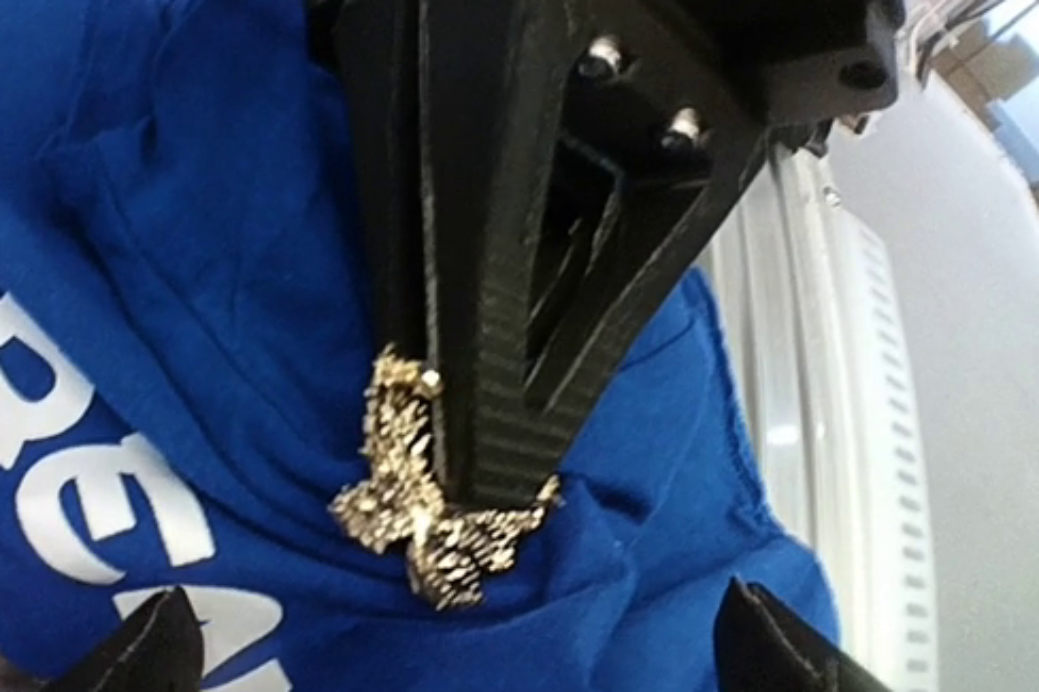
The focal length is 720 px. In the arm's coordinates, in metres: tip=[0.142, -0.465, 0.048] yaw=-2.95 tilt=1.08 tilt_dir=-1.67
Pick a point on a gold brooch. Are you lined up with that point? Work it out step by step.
Gold brooch: pixel (454, 546)
Where the gripper would land, going straight down: (376, 642)
Gap right in the image ≈ -0.002 m
Gap up in the image ≈ 0.013 m
Image right, in the arm's axes = (cos(yaw), sin(yaw)) = (cos(-2.95), sin(-2.95)) = (-0.982, -0.190)
Image up, in the arm's axes = (-sin(yaw), cos(yaw)) = (0.190, -0.982)
Move = gap right × image right + gap up × image up = -0.002 × (-0.982, -0.190) + 0.013 × (0.190, -0.982) = (0.004, -0.012) m
Goal = tip + move = (0.142, -0.465) + (0.004, -0.012) = (0.146, -0.477) m
Length of the move = √(0.004² + (-0.012)²) = 0.013 m
Lined up (within 0.02 m)? 0.013 < 0.02, so yes
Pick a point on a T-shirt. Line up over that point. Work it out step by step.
T-shirt: pixel (67, 337)
Where the gripper would land, going straight down: (376, 642)
Gap right in the image ≈ -0.062 m
Gap up in the image ≈ 0.046 m
Image right, in the arm's axes = (cos(yaw), sin(yaw)) = (cos(-2.95), sin(-2.95)) = (-0.982, -0.190)
Image up, in the arm's axes = (-sin(yaw), cos(yaw)) = (0.190, -0.982)
Move = gap right × image right + gap up × image up = -0.062 × (-0.982, -0.190) + 0.046 × (0.190, -0.982) = (0.070, -0.033) m
Goal = tip + move = (0.142, -0.465) + (0.070, -0.033) = (0.212, -0.498) m
Length of the move = √(0.070² + (-0.033)²) = 0.077 m
Lined up before the move (within 0.02 m)? 0.077 ≥ 0.02, so no
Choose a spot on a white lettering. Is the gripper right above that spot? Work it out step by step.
White lettering: pixel (15, 418)
Where the gripper would land, going straight down: (376, 642)
Gap right in the image ≈ -0.070 m
Gap up in the image ≈ 0.030 m
Image right, in the arm's axes = (cos(yaw), sin(yaw)) = (cos(-2.95), sin(-2.95)) = (-0.982, -0.190)
Image up, in the arm's axes = (-sin(yaw), cos(yaw)) = (0.190, -0.982)
Move = gap right × image right + gap up × image up = -0.070 × (-0.982, -0.190) + 0.030 × (0.190, -0.982) = (0.074, -0.016) m
Goal = tip + move = (0.142, -0.465) + (0.074, -0.016) = (0.216, -0.481) m
Length of the move = √(0.074² + (-0.016)²) = 0.076 m
Lined up (within 0.02 m)? 0.076 ≥ 0.02, so no
